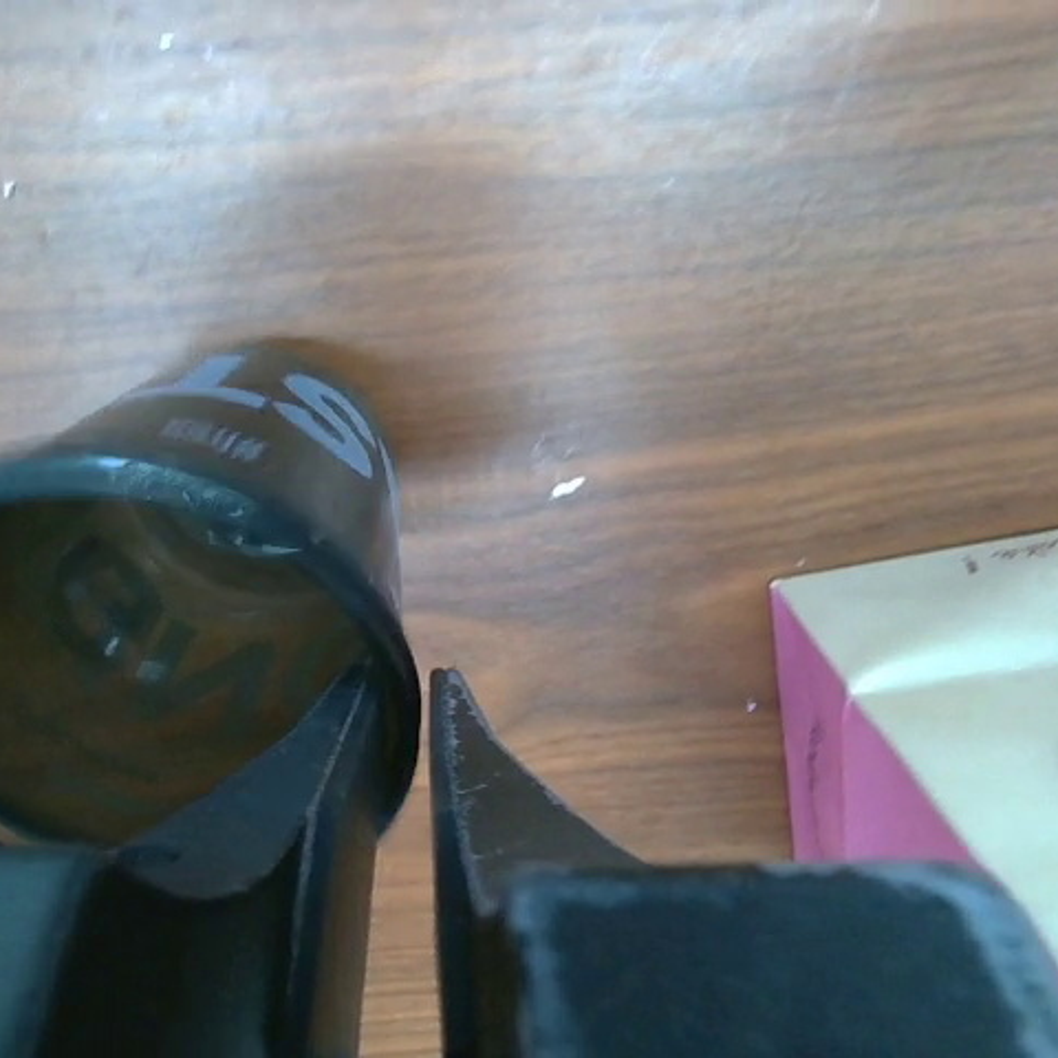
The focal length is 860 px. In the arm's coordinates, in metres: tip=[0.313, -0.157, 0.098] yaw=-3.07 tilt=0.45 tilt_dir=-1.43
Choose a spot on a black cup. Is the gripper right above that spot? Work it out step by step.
Black cup: at (117, 605)
Going straight down, the gripper lands at: (405, 677)
Gap right in the picture: about -0.067 m
Gap up in the picture: about -0.008 m, ignoring height (the point only appears above the landing spot because of the viewpoint)
Picture right, in the arm's axes = (cos(yaw), sin(yaw)) = (cos(-3.07), sin(-3.07)) = (-0.997, -0.072)
Picture up, in the arm's axes = (-sin(yaw), cos(yaw)) = (0.072, -0.997)
Move = gap right * picture right + gap up * picture up = -0.067 * (-0.997, -0.072) + (-0.008) * (0.072, -0.997) = (0.066, 0.013) m
Target = tip + move = (0.313, -0.157) + (0.066, 0.013) = (0.379, -0.144) m
Length of the move = sqrt(0.066^2 + 0.013^2) = 0.067 m
Lined up (within 0.02 m)? 0.067 >= 0.02, so no
